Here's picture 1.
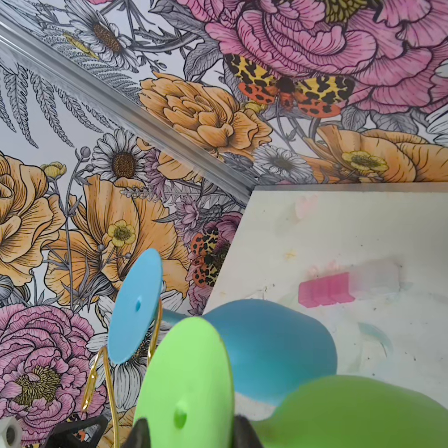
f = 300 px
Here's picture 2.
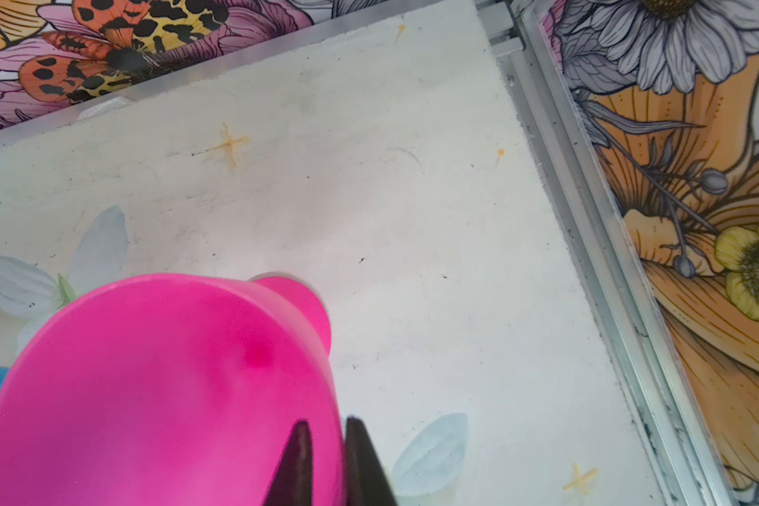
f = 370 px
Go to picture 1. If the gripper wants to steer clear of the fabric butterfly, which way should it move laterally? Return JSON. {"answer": "left"}
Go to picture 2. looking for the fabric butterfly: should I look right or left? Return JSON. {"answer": "left"}
